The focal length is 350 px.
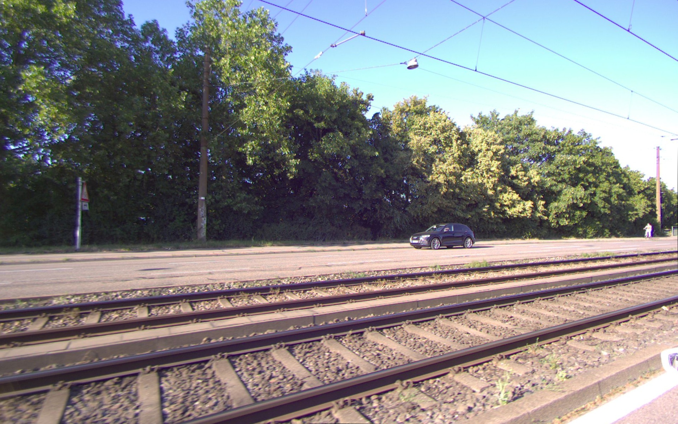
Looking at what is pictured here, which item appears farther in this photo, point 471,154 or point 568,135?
point 568,135

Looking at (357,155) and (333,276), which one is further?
(357,155)

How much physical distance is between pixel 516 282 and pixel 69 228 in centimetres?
2262

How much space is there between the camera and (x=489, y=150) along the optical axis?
106ft

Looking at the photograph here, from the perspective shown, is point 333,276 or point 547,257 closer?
point 333,276

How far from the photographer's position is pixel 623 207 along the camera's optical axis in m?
41.7

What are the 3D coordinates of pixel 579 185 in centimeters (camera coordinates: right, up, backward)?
(2532, 296, -3698)

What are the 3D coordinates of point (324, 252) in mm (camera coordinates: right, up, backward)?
(-846, -1808, -17228)

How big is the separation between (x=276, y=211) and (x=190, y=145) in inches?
322

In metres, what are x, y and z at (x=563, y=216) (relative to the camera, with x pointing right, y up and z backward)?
(23.78, -0.17, -37.36)

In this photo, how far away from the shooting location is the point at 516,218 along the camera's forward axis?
34498 millimetres

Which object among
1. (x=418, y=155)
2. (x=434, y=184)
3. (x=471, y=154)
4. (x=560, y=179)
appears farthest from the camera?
(x=560, y=179)

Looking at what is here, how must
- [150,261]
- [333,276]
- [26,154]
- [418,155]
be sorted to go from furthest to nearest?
[418,155] → [26,154] → [150,261] → [333,276]

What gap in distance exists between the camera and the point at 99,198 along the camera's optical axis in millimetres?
19996

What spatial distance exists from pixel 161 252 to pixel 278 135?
9.04 metres

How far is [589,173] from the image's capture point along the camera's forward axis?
127ft

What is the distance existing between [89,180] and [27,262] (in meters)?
7.37

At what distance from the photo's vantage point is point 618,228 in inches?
1669

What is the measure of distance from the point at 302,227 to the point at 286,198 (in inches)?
136

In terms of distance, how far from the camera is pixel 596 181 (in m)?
38.8

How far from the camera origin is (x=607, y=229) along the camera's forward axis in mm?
41891

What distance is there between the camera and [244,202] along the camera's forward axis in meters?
22.6

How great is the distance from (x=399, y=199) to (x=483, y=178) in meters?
8.51
